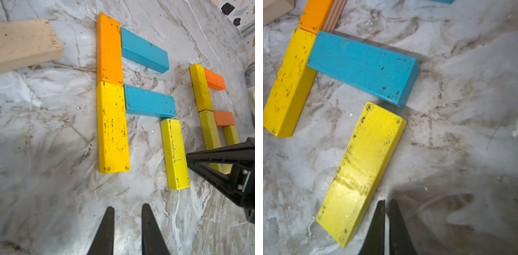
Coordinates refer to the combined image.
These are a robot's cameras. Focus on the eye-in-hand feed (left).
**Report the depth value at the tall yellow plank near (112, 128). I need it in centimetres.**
14.7 centimetres

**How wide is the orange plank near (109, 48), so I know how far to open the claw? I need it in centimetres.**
3.1 centimetres

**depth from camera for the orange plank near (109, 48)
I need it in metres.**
0.168 metres

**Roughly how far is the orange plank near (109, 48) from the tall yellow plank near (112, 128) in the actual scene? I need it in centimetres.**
9.0 centimetres

